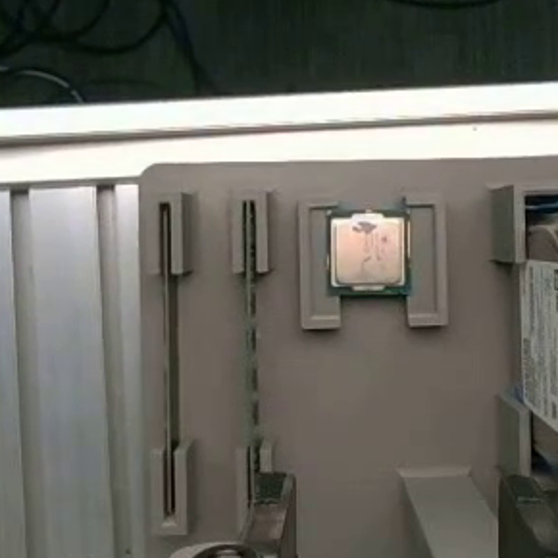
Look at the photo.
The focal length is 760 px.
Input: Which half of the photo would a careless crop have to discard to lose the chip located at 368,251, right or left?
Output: Right
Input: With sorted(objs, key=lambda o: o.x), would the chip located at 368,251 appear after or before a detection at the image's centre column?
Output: After
